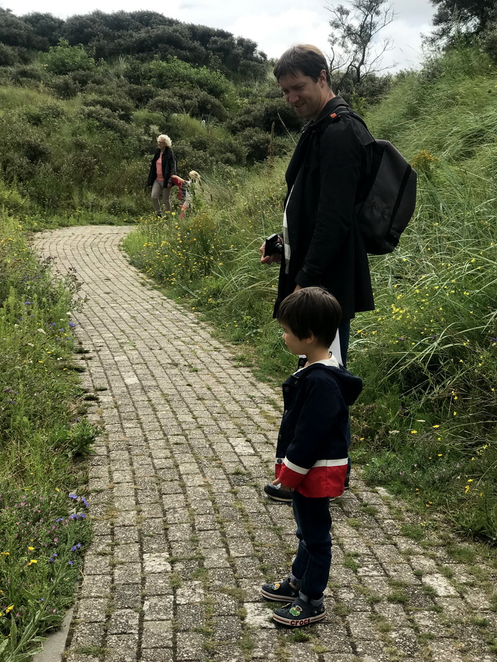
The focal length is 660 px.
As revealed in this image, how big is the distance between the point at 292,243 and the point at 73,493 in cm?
184

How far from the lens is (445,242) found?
5.80 meters

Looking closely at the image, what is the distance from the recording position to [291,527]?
11.2 ft

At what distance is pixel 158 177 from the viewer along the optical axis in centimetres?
1375

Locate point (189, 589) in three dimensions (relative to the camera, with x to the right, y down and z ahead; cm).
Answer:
(-26, 113, 287)

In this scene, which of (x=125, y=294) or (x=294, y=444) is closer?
(x=294, y=444)

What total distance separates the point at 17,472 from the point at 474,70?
1067cm

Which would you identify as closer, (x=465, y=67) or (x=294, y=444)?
(x=294, y=444)

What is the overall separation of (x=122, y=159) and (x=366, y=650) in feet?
62.6

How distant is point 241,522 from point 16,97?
2181 centimetres

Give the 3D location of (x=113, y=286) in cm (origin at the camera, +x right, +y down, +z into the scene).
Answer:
(-199, -65, 968)

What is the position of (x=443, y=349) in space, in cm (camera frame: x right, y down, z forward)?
(135, 13, 454)

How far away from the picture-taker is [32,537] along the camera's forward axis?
297 centimetres

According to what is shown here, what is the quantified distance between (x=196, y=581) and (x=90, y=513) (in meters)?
0.84

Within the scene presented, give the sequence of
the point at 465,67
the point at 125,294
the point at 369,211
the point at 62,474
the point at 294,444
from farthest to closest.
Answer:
the point at 465,67 > the point at 125,294 > the point at 62,474 > the point at 369,211 > the point at 294,444

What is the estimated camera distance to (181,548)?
3.18 meters

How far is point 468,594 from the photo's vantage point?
286 centimetres

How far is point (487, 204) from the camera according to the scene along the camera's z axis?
19.5ft

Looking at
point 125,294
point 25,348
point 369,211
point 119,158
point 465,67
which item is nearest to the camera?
point 369,211

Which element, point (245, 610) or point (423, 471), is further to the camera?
point (423, 471)

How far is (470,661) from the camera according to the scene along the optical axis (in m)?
2.45

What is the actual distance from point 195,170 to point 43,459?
17.6m

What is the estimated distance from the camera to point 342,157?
294 centimetres
